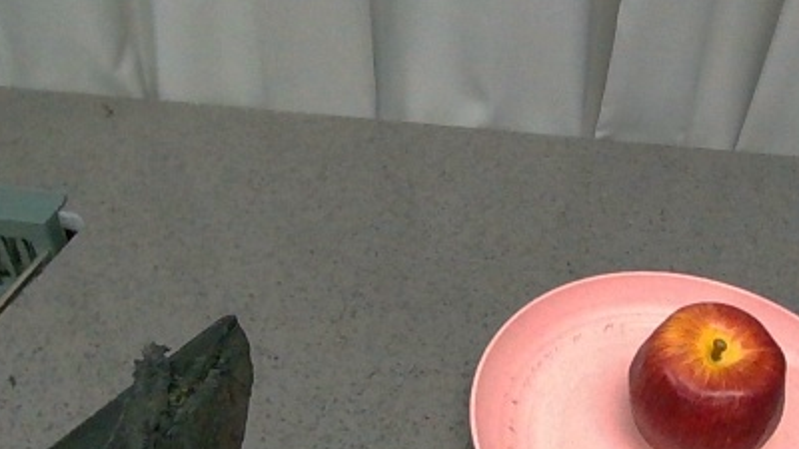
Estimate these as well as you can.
How far do the arm's fingertips sit from the apple @ (708, 374), in centimeters? Leave out the unit. Answer: 30.6
